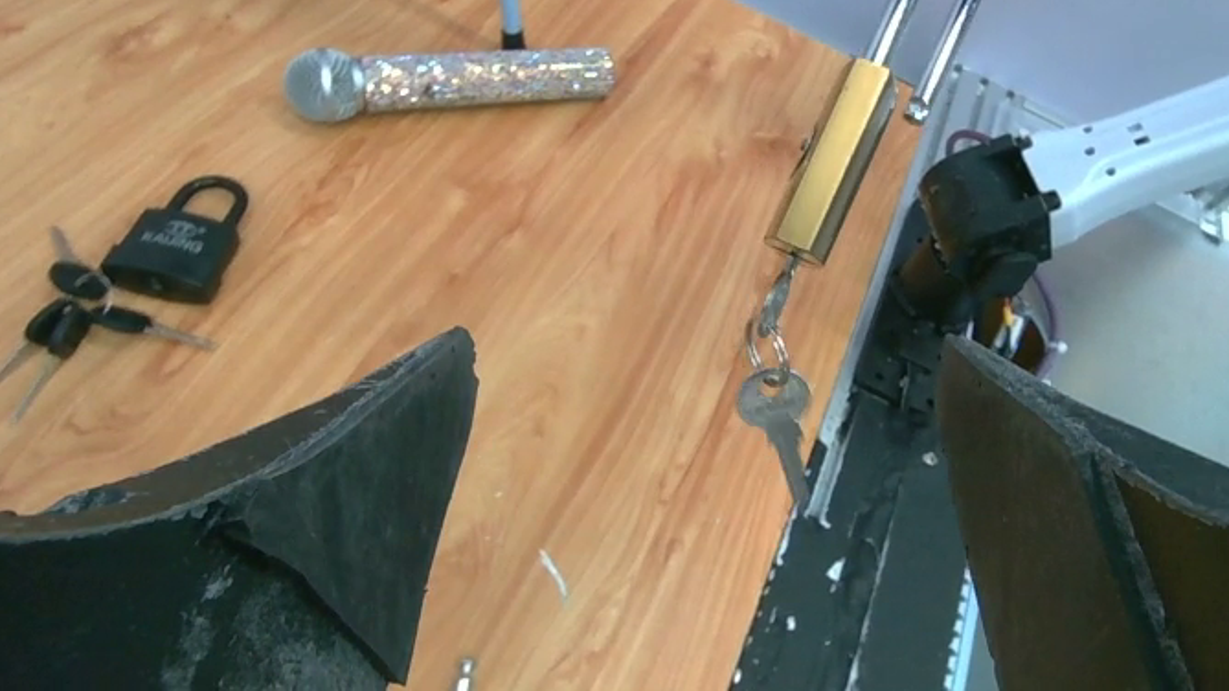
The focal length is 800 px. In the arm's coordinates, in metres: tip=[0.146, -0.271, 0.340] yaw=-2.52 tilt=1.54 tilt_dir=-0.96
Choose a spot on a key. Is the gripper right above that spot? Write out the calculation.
Key: at (116, 318)
Going straight down, the gripper lands at: (552, 667)
Offset right in the image ≈ -0.261 m
Offset up in the image ≈ 0.158 m
Image right, in the arm's axes = (cos(yaw), sin(yaw)) = (cos(-2.52), sin(-2.52)) = (-0.813, -0.582)
Image up, in the arm's axes = (-sin(yaw), cos(yaw)) = (0.582, -0.813)
Move = offset right * image right + offset up * image up = -0.261 * (-0.813, -0.582) + 0.158 * (0.582, -0.813) = (0.304, 0.023) m
Goal = tip + move = (0.146, -0.271) + (0.304, 0.023) = (0.450, -0.248) m
Distance to move = sqrt(0.304^2 + 0.023^2) = 0.305 m
Lined up (within 0.02 m)? 0.305 >= 0.02, so no
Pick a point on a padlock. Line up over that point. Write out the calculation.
Padlock: at (169, 258)
Going straight down, the gripper lands at: (552, 667)
Offset right in the image ≈ -0.242 m
Offset up in the image ≈ 0.192 m
Image right, in the arm's axes = (cos(yaw), sin(yaw)) = (cos(-2.52), sin(-2.52)) = (-0.813, -0.582)
Image up, in the arm's axes = (-sin(yaw), cos(yaw)) = (0.582, -0.813)
Move = offset right * image right + offset up * image up = -0.242 * (-0.813, -0.582) + 0.192 * (0.582, -0.813) = (0.308, -0.015) m
Goal = tip + move = (0.146, -0.271) + (0.308, -0.015) = (0.454, -0.286) m
Distance to move = sqrt(0.308^2 + (-0.015)^2) = 0.308 m
Already lined up (within 0.02 m)? 0.308 >= 0.02, so no
